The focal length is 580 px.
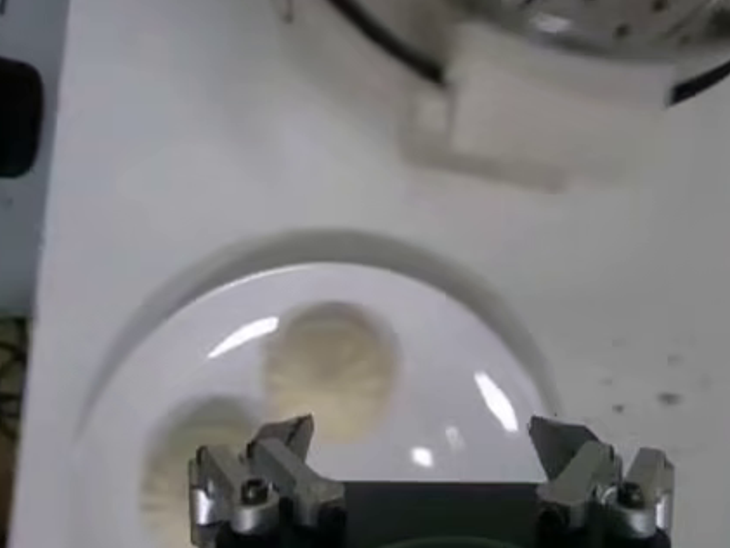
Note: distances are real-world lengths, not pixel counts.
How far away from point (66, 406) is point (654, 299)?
1.337ft

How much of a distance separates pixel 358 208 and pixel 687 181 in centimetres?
24.8

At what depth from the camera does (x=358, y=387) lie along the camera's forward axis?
15.03 inches

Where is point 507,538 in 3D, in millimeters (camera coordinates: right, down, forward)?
(36, 66, 140)

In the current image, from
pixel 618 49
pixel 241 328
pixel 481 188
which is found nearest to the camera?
pixel 618 49

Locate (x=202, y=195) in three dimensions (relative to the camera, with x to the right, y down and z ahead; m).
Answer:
(-0.106, -0.051, 0.386)

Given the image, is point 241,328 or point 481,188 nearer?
point 241,328

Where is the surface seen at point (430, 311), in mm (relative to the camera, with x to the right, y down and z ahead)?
(44, 25, 376)

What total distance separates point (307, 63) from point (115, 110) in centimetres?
12.9

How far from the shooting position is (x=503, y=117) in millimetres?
217

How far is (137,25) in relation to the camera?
1.281ft

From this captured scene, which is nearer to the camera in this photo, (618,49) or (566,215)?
(618,49)

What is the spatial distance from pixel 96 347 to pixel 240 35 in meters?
0.23

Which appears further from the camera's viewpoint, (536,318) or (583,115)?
(536,318)

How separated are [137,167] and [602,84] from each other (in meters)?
0.29

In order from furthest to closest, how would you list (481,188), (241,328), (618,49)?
1. (481,188)
2. (241,328)
3. (618,49)

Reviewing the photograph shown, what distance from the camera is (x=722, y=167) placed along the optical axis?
0.42m

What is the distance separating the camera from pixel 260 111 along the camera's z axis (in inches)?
15.46

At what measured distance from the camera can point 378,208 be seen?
39.4 centimetres

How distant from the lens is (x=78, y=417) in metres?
0.37

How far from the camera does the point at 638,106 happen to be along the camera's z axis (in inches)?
8.49

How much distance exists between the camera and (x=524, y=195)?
40.3 cm
